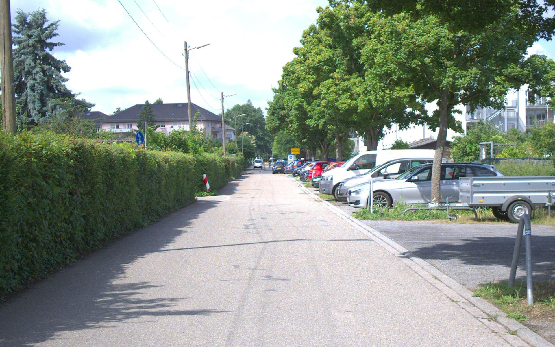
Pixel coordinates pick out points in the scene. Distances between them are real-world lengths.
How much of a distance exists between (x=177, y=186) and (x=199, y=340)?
63.9ft

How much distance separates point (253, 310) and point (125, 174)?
7.77m

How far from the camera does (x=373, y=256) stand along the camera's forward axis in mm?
15189

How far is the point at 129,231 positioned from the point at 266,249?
368cm

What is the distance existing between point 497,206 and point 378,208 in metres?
3.40

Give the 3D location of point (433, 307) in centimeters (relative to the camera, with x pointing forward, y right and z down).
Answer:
(1015, 162, 140)

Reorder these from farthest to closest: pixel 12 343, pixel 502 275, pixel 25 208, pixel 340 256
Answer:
pixel 340 256 → pixel 502 275 → pixel 25 208 → pixel 12 343

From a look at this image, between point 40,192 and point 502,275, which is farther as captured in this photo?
point 502,275

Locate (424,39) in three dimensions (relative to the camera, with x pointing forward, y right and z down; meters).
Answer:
(23.40, 3.51, -3.07)

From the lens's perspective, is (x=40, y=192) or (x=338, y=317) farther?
(x=40, y=192)

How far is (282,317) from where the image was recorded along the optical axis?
30.9ft

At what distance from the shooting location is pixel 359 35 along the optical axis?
128ft

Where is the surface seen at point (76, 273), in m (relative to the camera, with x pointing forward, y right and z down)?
(12.60, -2.53, 1.32)

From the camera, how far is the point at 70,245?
13.5 meters

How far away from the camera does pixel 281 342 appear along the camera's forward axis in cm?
827

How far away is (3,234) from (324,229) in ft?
38.8

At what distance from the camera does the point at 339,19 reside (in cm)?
3799

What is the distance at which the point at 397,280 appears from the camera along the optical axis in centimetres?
1235

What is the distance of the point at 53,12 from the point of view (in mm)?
74217

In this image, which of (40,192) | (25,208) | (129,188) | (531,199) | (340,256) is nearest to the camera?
(25,208)

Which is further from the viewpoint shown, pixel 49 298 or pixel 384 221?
pixel 384 221

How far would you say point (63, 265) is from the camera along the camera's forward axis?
512 inches

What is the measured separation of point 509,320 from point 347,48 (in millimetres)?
32103
